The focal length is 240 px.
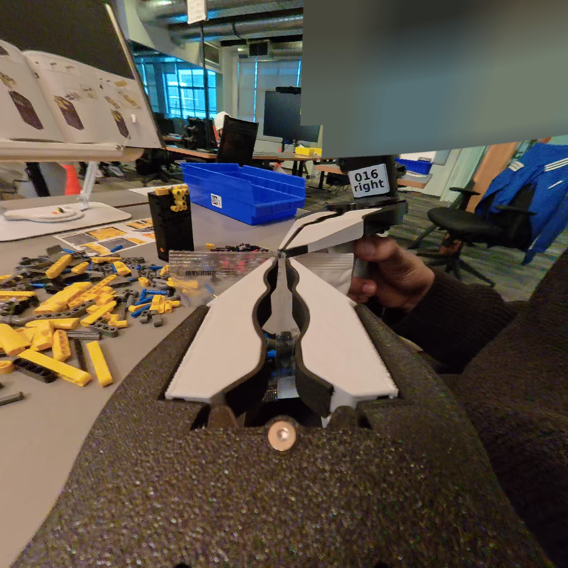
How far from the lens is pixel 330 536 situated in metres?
0.039

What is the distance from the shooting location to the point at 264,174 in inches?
29.29

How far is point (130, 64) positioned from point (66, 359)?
0.600 metres

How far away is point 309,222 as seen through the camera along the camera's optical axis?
0.193 m

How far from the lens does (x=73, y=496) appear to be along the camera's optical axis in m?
0.046

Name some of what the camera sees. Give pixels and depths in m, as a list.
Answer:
- blue bin (245, 190): 0.538 m
- open instruction booklet (67, 95): 0.393 m

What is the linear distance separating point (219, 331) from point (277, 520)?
0.053 metres

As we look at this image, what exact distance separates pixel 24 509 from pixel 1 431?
6.2 centimetres

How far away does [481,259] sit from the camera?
8.582ft

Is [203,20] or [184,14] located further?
[184,14]

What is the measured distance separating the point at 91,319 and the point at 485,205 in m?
2.643

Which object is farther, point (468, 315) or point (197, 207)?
point (197, 207)

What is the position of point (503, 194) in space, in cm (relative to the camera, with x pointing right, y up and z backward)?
(163.5, 66.7, -177.6)

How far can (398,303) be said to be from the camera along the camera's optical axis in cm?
27.0

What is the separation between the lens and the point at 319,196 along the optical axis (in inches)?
184.26

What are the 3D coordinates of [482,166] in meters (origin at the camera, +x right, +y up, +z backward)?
(1.816, 1.071, -2.176)

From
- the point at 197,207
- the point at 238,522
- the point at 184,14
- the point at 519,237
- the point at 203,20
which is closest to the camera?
the point at 238,522

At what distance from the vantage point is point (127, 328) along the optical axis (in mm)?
254
